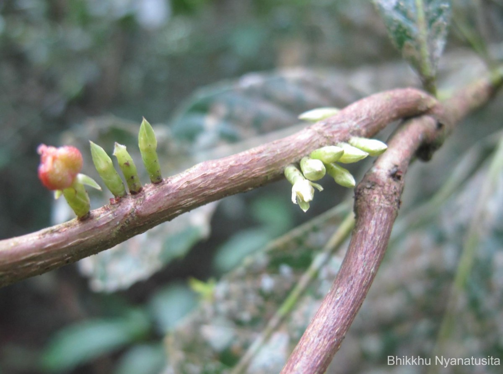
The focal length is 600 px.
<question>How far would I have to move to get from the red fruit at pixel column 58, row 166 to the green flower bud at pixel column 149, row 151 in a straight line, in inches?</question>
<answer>Roughly 0.6 inches.</answer>
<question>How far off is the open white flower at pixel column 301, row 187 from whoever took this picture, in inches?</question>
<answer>That's 3.7 inches.</answer>
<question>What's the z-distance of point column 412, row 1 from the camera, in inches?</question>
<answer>I'd estimate 5.4 inches.</answer>
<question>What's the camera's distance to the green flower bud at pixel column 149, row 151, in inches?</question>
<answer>I'd say 3.7 inches.</answer>
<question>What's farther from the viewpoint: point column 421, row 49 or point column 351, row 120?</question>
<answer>My answer is point column 421, row 49.</answer>
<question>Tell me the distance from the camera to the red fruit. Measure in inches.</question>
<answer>I'd estimate 3.4 inches.</answer>
